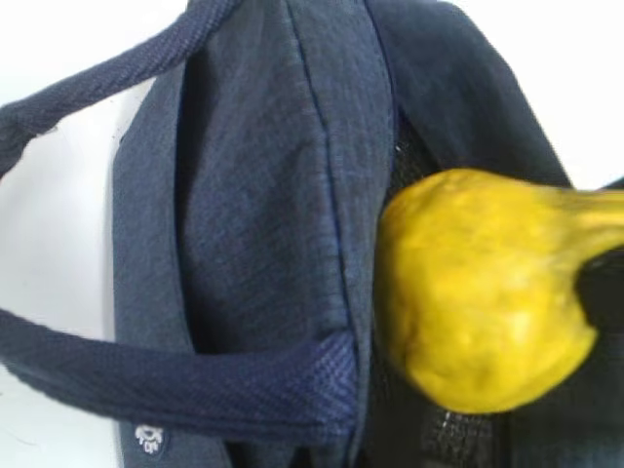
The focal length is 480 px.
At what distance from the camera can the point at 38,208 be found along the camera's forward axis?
26.6 cm

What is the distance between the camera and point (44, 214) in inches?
10.50

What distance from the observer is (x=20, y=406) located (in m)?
0.25

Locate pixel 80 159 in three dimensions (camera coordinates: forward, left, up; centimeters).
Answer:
(27.7, 13.5, 3.5)

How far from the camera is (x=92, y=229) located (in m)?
0.27

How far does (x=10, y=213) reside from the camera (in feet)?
0.86

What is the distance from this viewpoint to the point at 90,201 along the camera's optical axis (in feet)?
0.90

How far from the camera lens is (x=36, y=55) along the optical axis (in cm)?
28.5

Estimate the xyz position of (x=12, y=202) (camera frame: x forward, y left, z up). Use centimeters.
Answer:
(26.3, 16.5, 1.0)

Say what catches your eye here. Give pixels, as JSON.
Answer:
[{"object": "bag", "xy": [253, 196]}, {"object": "pear", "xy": [477, 292]}]

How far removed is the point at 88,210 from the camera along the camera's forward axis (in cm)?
27.3
